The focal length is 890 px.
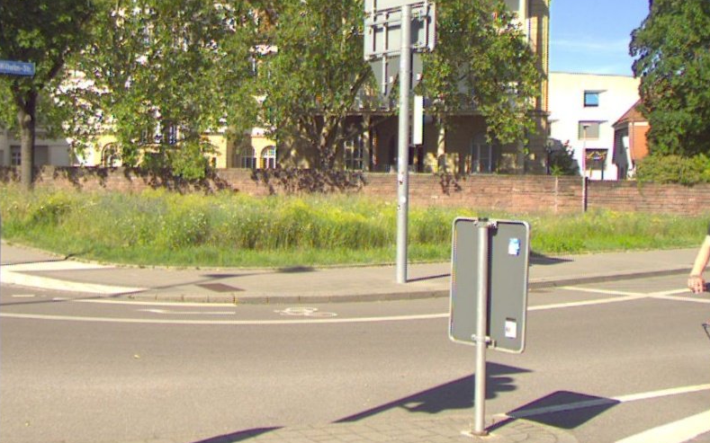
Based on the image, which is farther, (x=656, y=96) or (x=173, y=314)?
(x=656, y=96)

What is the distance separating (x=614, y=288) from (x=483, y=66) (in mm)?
28801

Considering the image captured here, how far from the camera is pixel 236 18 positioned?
162 ft

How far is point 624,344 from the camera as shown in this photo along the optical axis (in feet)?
33.2

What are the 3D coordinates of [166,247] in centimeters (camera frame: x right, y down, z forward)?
(-357, 48, 1661)

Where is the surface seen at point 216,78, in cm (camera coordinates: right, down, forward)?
(-640, -636, 4061)

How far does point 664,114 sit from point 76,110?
50.1 metres

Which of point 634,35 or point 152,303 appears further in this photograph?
point 634,35

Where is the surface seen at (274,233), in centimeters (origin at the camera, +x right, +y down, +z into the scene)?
(-168, 23, 1842)

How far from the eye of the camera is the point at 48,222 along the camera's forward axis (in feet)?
66.9

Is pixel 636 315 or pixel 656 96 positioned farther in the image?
pixel 656 96

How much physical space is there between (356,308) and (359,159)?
43.2 m

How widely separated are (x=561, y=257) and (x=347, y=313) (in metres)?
10.7

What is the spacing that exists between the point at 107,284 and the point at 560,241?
13.7m

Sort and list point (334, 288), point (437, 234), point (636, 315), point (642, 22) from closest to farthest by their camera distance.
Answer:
point (636, 315) → point (334, 288) → point (437, 234) → point (642, 22)

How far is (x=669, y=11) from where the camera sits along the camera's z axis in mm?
70659

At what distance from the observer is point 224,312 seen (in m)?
11.5

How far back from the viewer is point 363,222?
20543 millimetres

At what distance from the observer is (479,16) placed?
42.0m

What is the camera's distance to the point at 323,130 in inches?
1838

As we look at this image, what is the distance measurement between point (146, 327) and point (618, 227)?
22.5m

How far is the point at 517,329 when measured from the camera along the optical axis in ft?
36.4

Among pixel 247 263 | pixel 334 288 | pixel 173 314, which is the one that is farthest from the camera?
pixel 247 263
